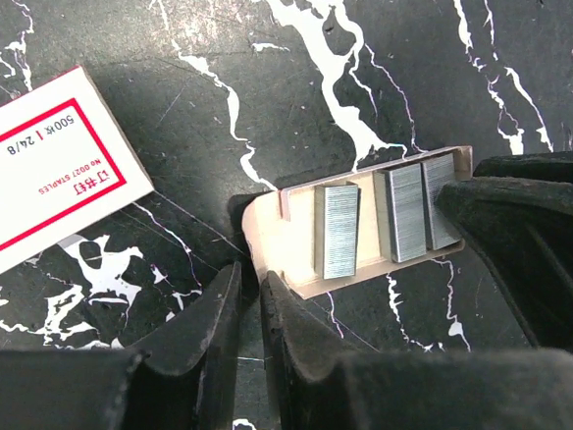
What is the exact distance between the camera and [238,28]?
0.425ft

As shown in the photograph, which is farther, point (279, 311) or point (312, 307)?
point (312, 307)

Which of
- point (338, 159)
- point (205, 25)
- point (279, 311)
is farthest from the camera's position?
point (338, 159)

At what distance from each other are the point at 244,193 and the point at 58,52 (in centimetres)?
6.9

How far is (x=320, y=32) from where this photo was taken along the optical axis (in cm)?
13.8

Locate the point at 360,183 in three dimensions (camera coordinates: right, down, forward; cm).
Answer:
(2.6, -1.1, 15.5)

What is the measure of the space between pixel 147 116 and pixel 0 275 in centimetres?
6.7

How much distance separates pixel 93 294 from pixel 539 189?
0.448 feet

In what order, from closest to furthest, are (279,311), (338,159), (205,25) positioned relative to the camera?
(279,311) < (205,25) < (338,159)

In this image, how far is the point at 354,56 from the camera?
0.144 m

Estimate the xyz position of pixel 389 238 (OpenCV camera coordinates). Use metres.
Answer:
(0.037, 0.009, 0.159)

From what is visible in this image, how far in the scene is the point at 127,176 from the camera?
11.9cm

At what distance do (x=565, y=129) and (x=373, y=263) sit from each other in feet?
0.323

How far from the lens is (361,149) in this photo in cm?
15.3

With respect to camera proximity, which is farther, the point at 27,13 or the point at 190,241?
the point at 190,241

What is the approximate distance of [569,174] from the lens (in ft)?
0.436

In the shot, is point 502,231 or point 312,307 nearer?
point 502,231

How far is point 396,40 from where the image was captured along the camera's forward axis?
147 millimetres

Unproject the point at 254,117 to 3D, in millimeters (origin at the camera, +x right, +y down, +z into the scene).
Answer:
(-11, -32, 138)

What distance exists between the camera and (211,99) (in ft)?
0.433

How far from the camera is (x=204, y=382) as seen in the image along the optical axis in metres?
0.068

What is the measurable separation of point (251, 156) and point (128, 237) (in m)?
0.048

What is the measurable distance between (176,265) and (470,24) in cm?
13.3
